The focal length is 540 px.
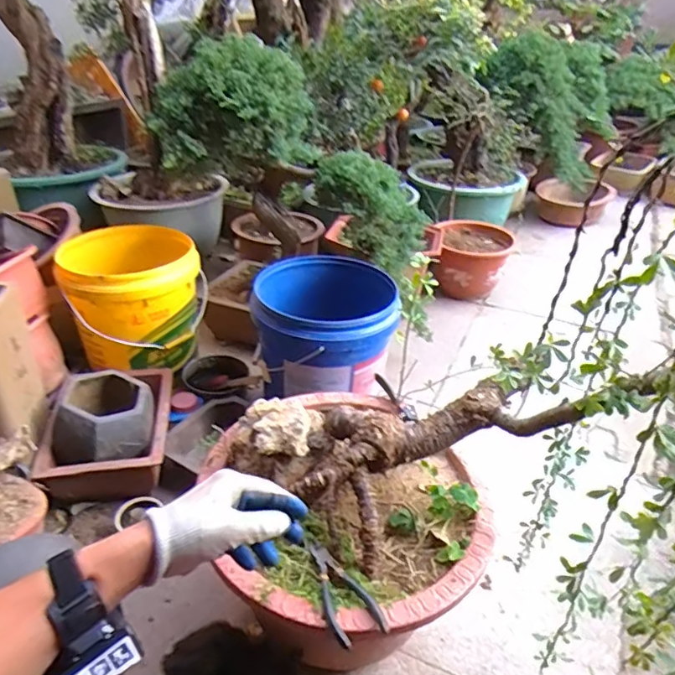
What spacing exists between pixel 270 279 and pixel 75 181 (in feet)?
4.043

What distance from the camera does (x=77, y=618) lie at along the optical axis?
41.0cm

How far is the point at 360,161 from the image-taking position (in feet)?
4.070

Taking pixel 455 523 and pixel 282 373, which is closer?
pixel 455 523

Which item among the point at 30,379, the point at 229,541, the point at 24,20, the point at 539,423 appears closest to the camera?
the point at 229,541

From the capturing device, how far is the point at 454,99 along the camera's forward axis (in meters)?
1.775

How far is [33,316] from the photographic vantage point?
1.172 m

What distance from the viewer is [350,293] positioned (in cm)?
128.2

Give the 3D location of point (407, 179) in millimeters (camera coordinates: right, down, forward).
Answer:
(281, -633, 2151)

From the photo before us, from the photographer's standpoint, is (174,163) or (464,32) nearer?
(174,163)

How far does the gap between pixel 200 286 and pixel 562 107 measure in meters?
1.675

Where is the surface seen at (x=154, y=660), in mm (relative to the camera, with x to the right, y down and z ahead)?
(-288, 508, 836)

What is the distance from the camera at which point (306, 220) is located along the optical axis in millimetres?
1871

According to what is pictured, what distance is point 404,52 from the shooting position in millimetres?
1428

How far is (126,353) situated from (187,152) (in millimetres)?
472

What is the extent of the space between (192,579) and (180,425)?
0.330m

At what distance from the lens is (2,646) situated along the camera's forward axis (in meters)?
0.382

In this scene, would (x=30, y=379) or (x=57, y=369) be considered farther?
(x=57, y=369)

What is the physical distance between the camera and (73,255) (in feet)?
4.198

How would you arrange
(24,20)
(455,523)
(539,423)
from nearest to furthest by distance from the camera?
(539,423) → (455,523) → (24,20)

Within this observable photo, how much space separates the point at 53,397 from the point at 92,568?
90.0 cm

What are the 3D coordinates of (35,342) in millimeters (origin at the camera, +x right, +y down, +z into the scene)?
(-663, 11, 1172)

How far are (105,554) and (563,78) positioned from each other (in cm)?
227.5
